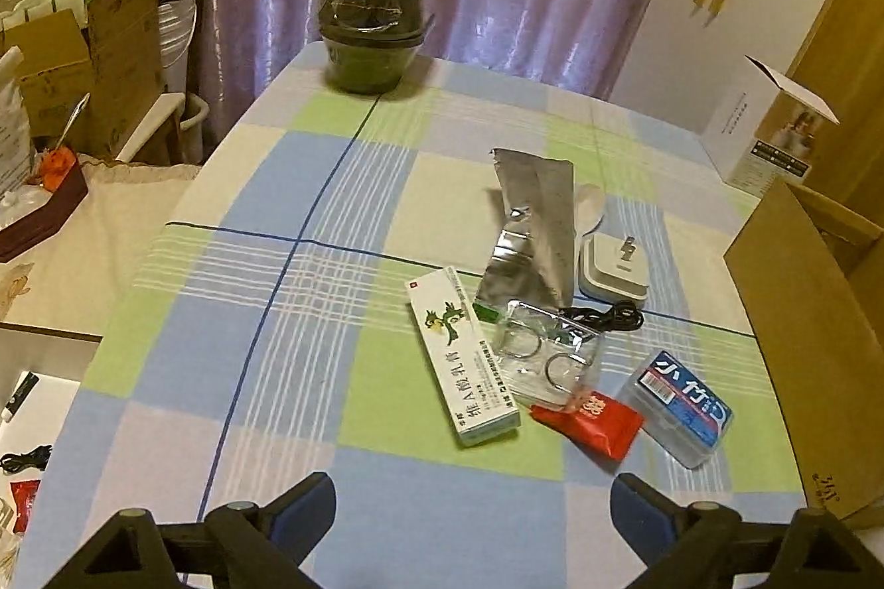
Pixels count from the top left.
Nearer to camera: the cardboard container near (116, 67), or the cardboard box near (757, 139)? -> the cardboard box
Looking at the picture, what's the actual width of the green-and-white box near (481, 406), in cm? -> 3.7 cm
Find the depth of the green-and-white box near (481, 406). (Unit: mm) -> 295 mm
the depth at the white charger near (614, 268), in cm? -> 41.1 cm
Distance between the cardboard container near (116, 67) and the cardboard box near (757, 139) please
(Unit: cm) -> 123.6 cm
